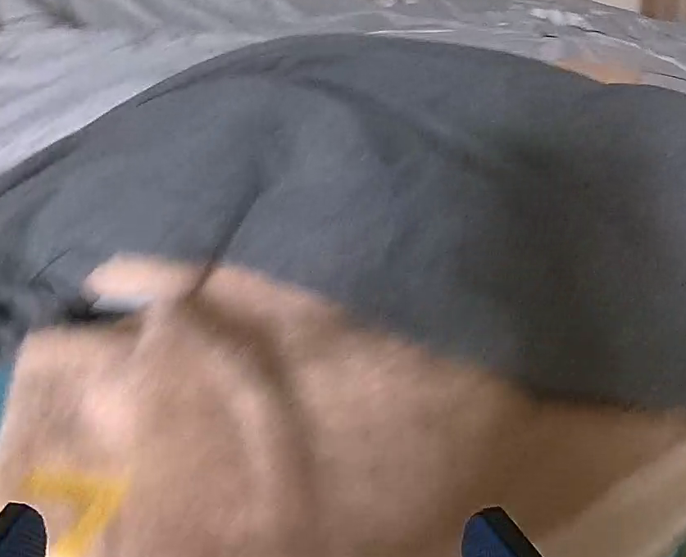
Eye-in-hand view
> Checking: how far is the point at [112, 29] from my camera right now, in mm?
~566 mm
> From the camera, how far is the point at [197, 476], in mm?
~181 mm
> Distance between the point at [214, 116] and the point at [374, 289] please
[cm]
~13.2 cm
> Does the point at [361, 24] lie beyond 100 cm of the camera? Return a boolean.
false
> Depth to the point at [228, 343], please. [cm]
~23.1 cm
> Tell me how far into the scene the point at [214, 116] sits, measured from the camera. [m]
~0.268 m
